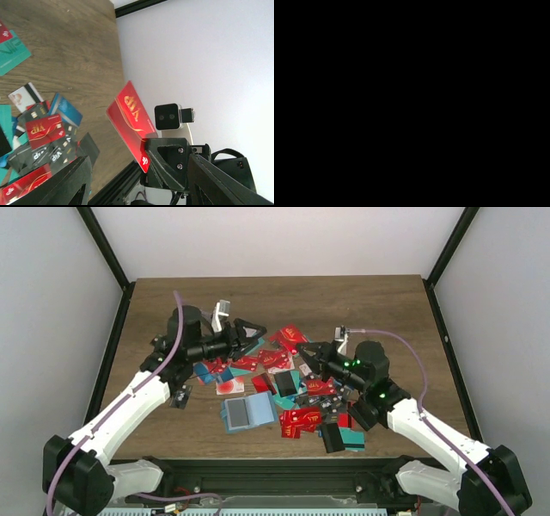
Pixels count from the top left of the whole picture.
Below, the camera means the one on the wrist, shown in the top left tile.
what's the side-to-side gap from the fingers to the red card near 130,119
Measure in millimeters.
left by 9 millimetres

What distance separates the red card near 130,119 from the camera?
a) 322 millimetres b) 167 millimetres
b) 167 millimetres

